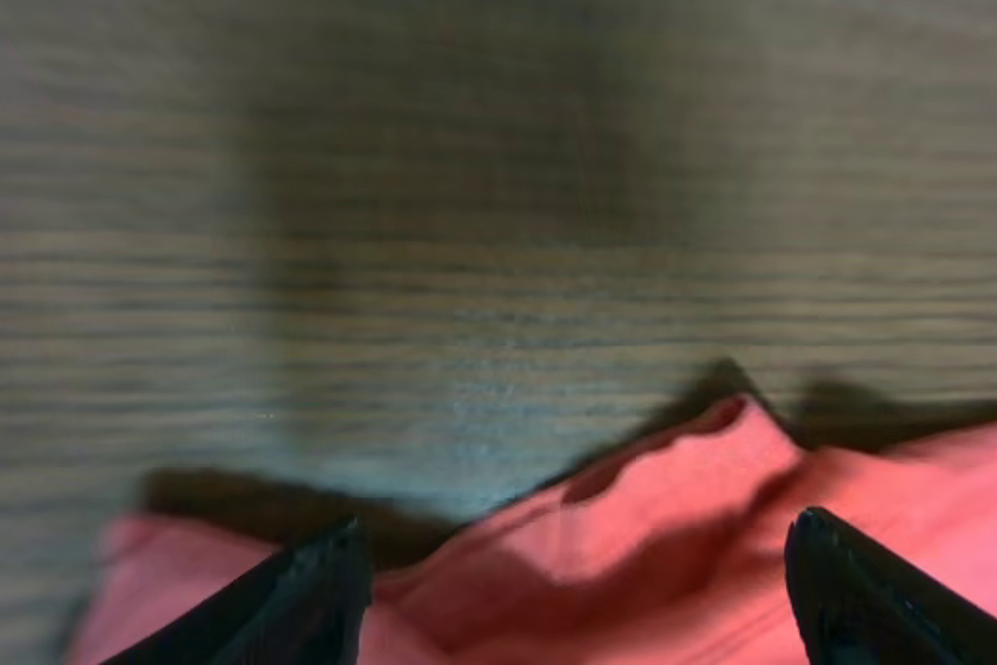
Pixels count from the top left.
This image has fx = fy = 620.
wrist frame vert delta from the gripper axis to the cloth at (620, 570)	Down 2.0 inches.
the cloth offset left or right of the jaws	Right 0.4 inches.
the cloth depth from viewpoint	6.1 inches.
